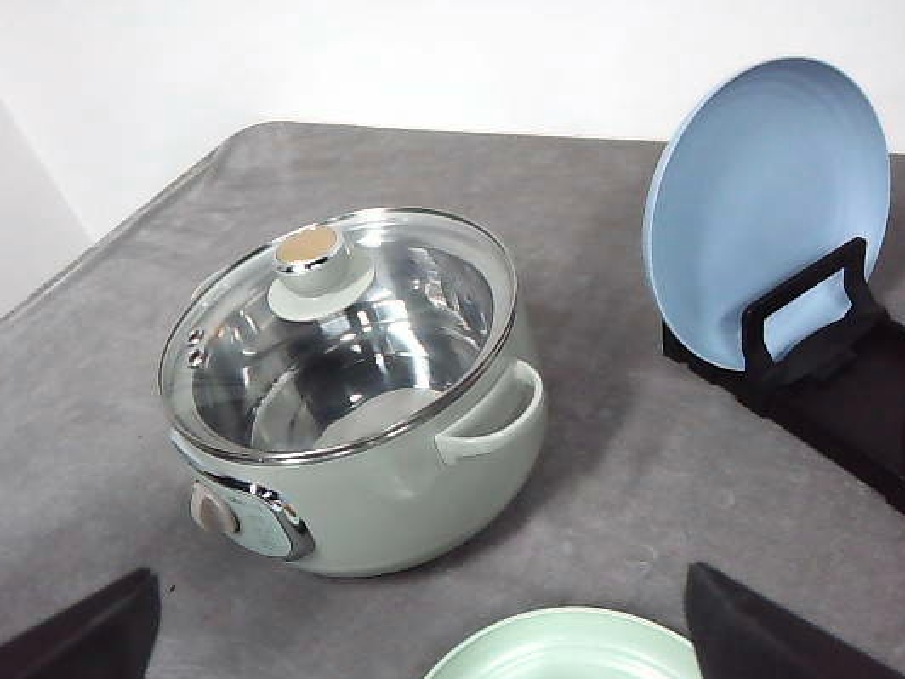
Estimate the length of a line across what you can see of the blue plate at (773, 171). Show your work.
True span ~ 19.2 cm
Edge pixels: (651, 285), (876, 121)
Apparent span = sqrt((876 - 651)**2 + (285 - 121)**2) = 278 px
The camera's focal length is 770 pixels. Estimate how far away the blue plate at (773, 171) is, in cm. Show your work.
Depth = focal length * true span / apparent span = 770 * 19.2 / 278 = 53.2 cm
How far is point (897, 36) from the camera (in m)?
0.628
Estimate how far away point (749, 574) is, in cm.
45.3
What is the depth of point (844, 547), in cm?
45.0
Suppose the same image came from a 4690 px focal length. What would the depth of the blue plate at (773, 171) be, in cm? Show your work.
Depth = focal length * true span / apparent span = 4690 * 19.2 / 278 = 323.9 cm
